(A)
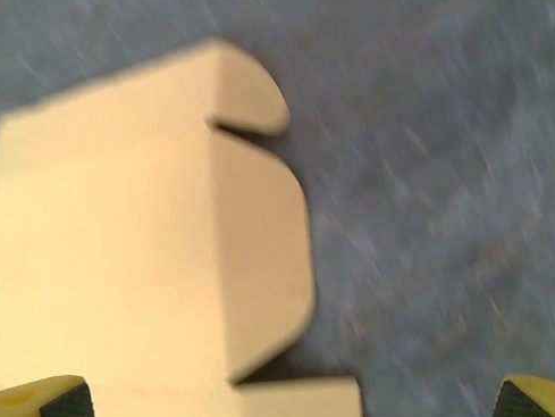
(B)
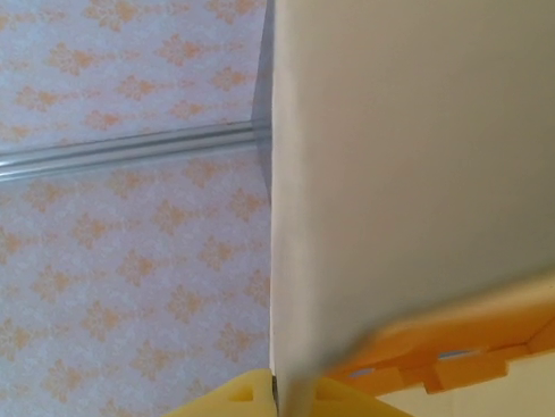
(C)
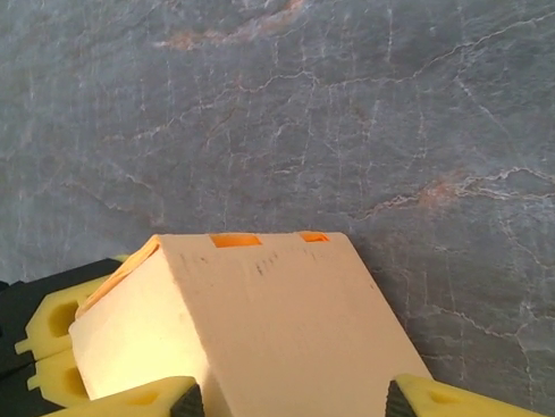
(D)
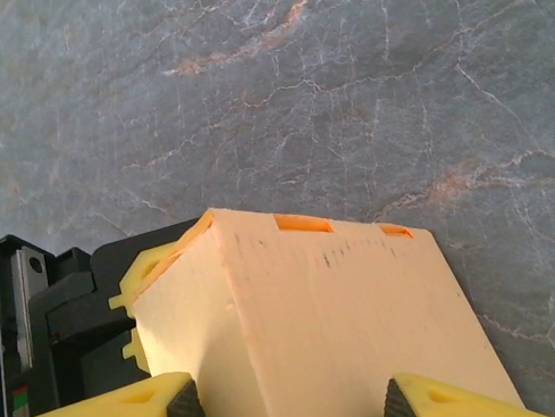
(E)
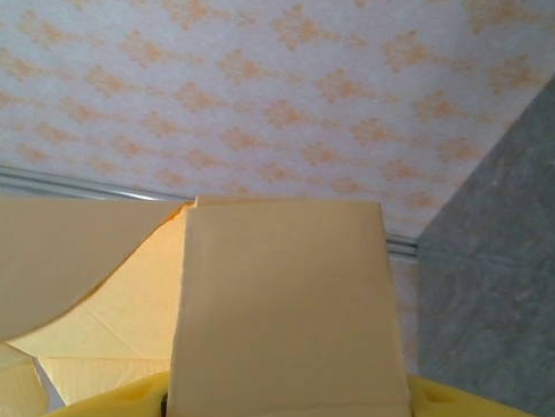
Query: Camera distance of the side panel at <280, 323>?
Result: 3.0 inches
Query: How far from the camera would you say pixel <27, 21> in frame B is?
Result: 18.0 inches
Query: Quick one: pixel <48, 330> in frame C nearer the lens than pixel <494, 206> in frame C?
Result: yes
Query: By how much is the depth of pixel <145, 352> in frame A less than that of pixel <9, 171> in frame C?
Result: 6.8 inches
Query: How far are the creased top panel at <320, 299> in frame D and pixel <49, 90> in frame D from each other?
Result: 13.8 inches
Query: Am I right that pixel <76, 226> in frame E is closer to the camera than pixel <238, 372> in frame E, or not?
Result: no
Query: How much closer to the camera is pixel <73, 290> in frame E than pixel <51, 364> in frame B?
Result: 21.3 inches
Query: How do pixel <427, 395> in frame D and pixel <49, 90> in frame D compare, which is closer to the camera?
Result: pixel <427, 395> in frame D
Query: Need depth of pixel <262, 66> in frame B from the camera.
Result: 22.0 inches
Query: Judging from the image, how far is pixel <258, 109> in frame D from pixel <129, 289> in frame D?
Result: 5.0 inches
